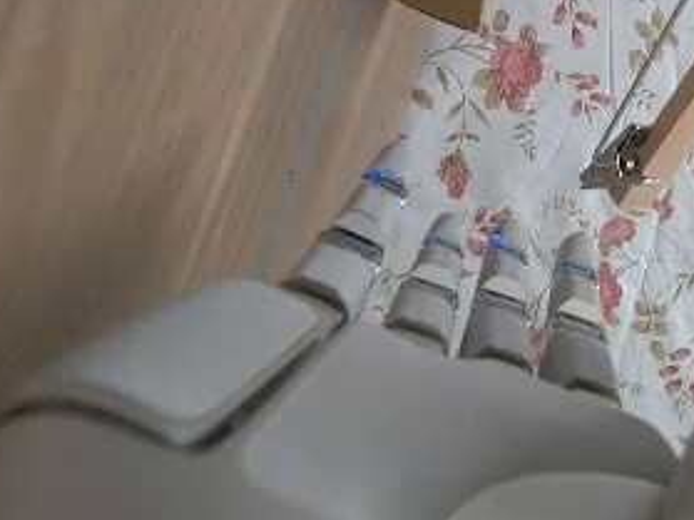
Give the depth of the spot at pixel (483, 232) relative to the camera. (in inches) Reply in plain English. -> From the lens, the spot at pixel (483, 232) is about 23.1 inches away.
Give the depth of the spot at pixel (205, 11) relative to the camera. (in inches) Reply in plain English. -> From the lens, the spot at pixel (205, 11) is about 8.1 inches away.
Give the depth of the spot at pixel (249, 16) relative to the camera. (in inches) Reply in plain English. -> From the lens, the spot at pixel (249, 16) is about 9.1 inches away.
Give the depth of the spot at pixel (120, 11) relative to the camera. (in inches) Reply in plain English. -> From the lens, the spot at pixel (120, 11) is about 6.7 inches away.
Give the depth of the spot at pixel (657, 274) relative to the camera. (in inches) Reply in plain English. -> From the lens, the spot at pixel (657, 274) is about 21.6 inches away.
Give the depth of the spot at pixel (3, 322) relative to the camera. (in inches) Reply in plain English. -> From the lens, the spot at pixel (3, 322) is about 7.1 inches away.
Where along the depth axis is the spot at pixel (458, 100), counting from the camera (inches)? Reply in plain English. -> The image puts the spot at pixel (458, 100) at a depth of 23.0 inches.
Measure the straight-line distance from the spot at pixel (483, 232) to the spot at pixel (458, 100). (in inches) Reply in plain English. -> As the crow flies, the spot at pixel (483, 232) to the spot at pixel (458, 100) is 5.3 inches.
